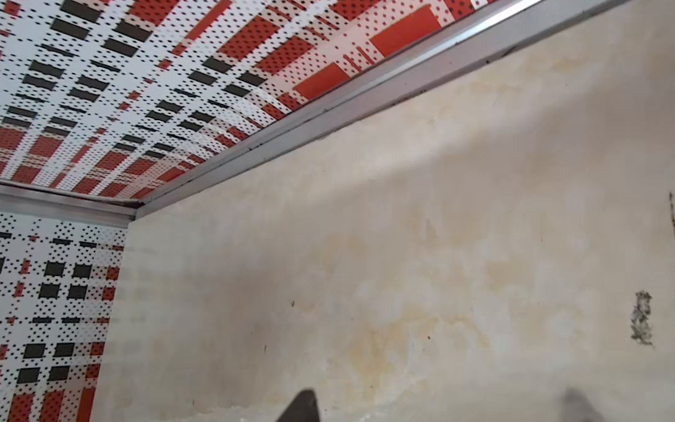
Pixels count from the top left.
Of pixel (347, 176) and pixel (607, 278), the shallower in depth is pixel (607, 278).
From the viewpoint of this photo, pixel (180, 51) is 40.2 centimetres away.
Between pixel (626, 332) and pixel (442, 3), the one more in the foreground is pixel (626, 332).
